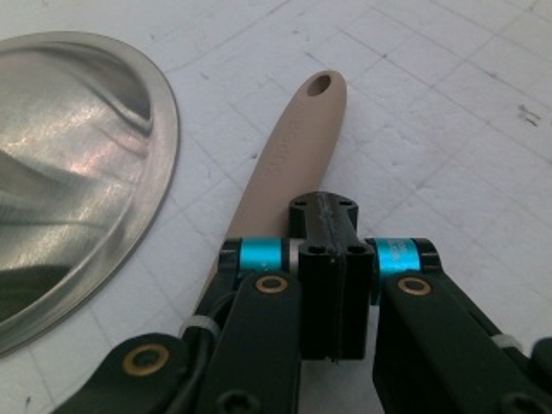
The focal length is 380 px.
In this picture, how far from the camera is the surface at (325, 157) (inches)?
About 4.1in
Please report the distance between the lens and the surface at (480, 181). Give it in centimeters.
About 11.7cm
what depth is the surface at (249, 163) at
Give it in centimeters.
About 13.1cm
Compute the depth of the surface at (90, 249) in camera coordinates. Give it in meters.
About 0.120m
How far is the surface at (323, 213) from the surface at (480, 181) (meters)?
About 0.063m
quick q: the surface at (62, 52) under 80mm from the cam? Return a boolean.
False
